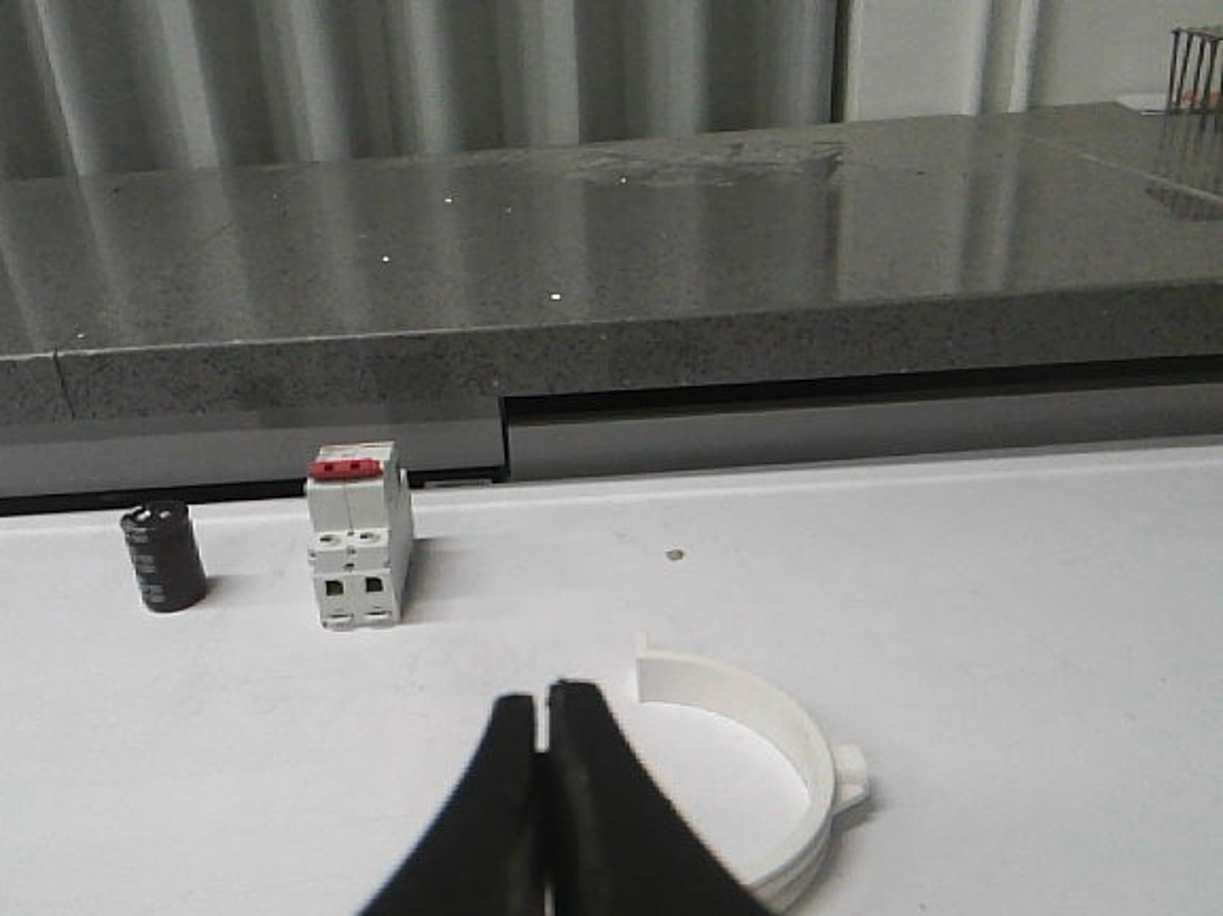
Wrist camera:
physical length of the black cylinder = 53 millimetres.
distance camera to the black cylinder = 484 millimetres.
